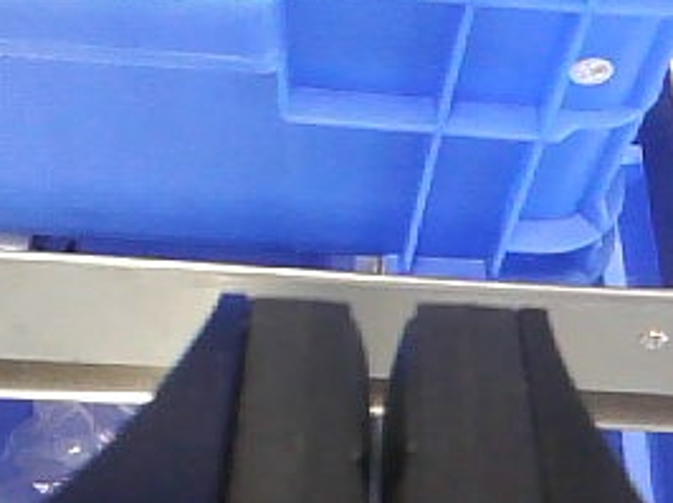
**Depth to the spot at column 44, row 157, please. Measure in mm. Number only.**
334

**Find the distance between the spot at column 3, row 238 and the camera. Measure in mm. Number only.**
373

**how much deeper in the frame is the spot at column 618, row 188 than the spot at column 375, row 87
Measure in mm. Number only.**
56

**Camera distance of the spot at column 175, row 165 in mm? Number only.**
335

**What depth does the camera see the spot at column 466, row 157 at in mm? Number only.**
326

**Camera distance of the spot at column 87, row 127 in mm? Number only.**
320

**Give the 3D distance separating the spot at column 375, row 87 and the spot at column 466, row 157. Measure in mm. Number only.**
37

